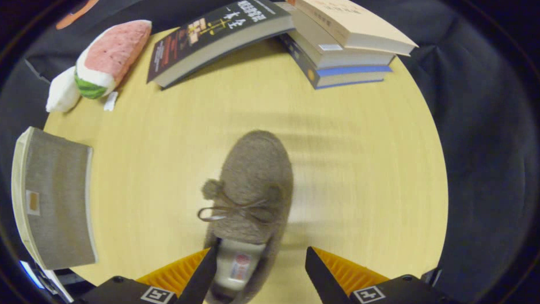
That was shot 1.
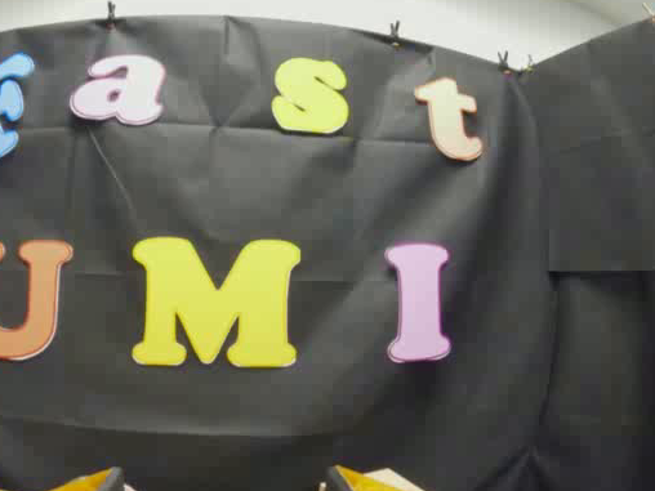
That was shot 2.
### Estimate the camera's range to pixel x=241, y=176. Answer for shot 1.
approximately 6.7 inches

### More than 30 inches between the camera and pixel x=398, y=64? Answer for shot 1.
no

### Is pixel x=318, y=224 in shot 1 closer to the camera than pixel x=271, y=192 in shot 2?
yes

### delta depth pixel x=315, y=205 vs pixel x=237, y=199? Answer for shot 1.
approximately 2.3 inches

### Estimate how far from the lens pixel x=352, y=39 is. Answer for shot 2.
approximately 44.9 inches

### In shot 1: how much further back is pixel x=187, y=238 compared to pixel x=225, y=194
approximately 1.6 inches

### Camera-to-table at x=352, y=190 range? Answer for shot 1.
approximately 8.9 inches

